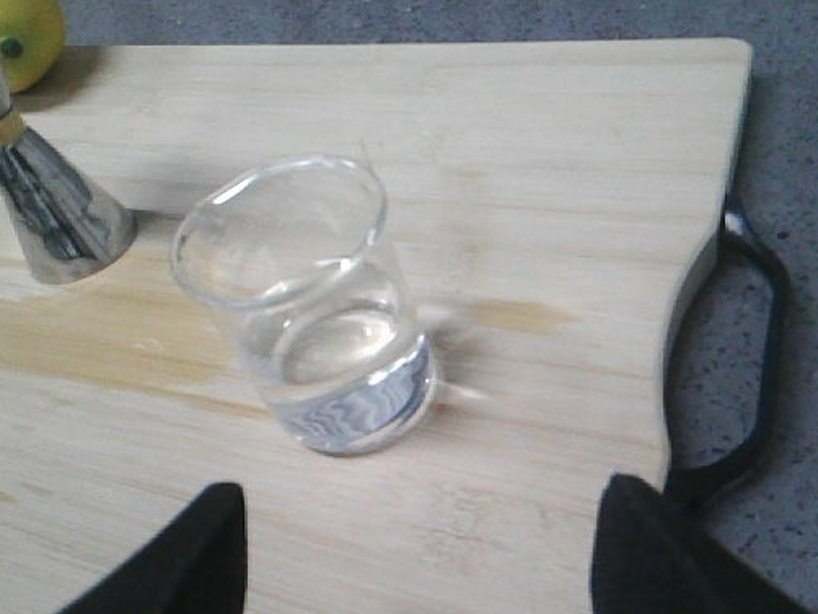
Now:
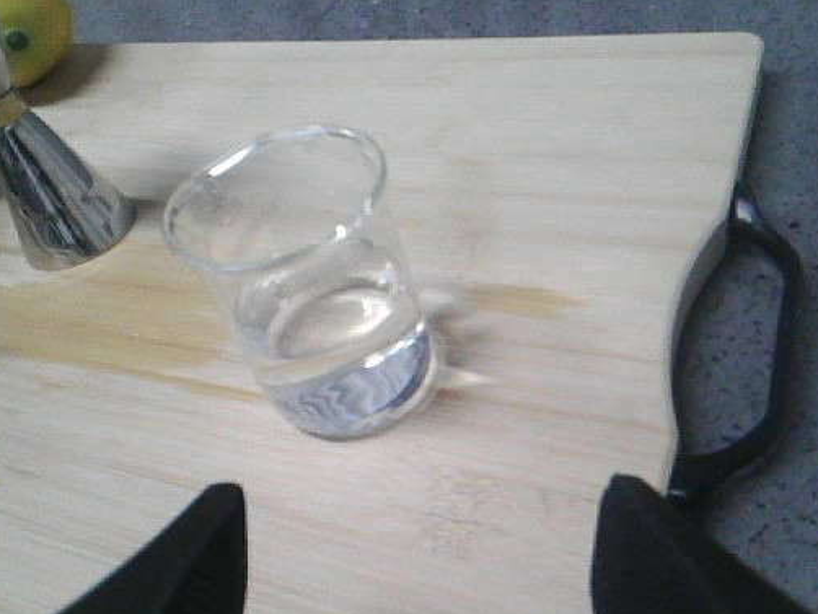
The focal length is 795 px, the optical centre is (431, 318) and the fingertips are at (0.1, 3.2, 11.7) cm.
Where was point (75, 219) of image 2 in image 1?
[78, 232]
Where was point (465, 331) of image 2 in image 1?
[463, 347]
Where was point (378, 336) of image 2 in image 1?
[381, 358]
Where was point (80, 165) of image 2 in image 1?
[81, 180]
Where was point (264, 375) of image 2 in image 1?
[270, 394]
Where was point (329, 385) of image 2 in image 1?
[333, 403]
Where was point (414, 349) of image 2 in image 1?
[414, 365]
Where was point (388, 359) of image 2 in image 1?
[389, 376]
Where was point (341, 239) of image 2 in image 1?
[346, 271]
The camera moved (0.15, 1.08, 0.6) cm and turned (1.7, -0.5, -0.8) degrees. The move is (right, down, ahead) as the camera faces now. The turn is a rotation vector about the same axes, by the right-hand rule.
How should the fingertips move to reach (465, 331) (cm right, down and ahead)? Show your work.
Same point in image 1: (463, 347)
Lens distortion: small
Corrected for the turn = (463, 347) rotated by (-1.7, 0.5, 0.8) degrees = (469, 371)
Parallax in y = 371 - 331 = 40 px
Pixels from centre = 371 - 318 = 53 px
Depth = (focal length * move down - pixels from centre * move ahead) / parallax = (795 * 1.08 - 53 * 0.6) / 40 = (858.6 - 31.8) / 40 = 826.8 / 40 = 20.7 cm
Right of the camera = (x - centre x) * depth / focal length = (465 - 431) * 20.7 / 795 = 0.9 cm
Down from the camera = (y - centre y) * depth / focal length = (331 - 318) * 20.7 / 795 = 0.3 cm
From the fingertips = (right, down, depth) - fingertips = (0.9, 0.3, 20.7) - (0.1, 3.2, 11.7) = (0.8, -2.9, 9.0) cm
Between the fingers? no
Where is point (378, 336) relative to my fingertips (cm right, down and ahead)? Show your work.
Same point in image 1: (381, 358)
Lens distortion: small
Corrected for the turn = (381, 358) rotated by (-1.7, 0.5, 0.8) degrees = (387, 381)
Parallax in y = 381 - 336 = 45 px
Pixels from centre = 381 - 318 = 63 px
Depth = (focal length * move down - pixels from centre * move ahead) / parallax = (795 * 1.08 - 63 * 0.6) / 45 = (858.6 - 37.8) / 45 = 820.8 / 45 = 18.2 cm
Right of the camera = (x - centre x) * depth / focal length = (378 - 431) * 18.2 / 795 = -1.2 cm
Down from the camera = (y - centre y) * depth / focal length = (336 - 318) * 18.2 / 795 = 0.4 cm
From the fingertips = (right, down, depth) - fingertips = (-1.2, 0.4, 18.2) - (0.1, 3.2, 11.7) = (-1.3, -2.8, 6.5) cm
Between the fingers? no
